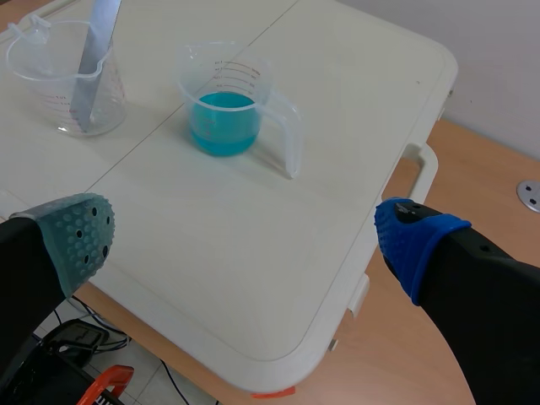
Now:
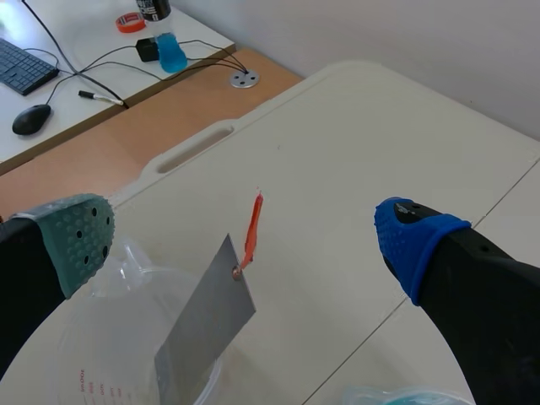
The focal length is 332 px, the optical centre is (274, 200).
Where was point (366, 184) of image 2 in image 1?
[197, 13]
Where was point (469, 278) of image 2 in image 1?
on the gripper
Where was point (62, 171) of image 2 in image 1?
out of view
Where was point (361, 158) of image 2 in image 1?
[192, 0]
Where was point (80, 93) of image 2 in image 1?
out of view
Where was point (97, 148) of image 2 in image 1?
out of view
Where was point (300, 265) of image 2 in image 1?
[159, 56]
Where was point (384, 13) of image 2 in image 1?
out of view
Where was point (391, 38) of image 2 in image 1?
out of view
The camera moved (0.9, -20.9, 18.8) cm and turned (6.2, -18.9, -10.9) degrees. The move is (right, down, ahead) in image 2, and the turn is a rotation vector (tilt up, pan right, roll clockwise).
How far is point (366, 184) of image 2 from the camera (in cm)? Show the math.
Match in image 1: (197, 13)
Lens distortion: small
Corrected for the turn = (197, 13) rotated by (-6.2, 18.9, 10.9) degrees = (340, 58)
Disparity in y = 58 - 184 = -126 px
Pixels from centre = 58 - 200 = -142 px
Depth = (focal length · move down - pixels from centre · move ahead) / disparity = (332 · (-20.9) - (-142) · 18.8) / (-126) = (-6938.8 - (-2669.6)) / (-126) = -4269.2 / (-126) = 33.9 cm
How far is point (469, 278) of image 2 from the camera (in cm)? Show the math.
Match in image 1: it moves with the camera, so can't triangulate
Depth by eye ≈ 7.7 cm
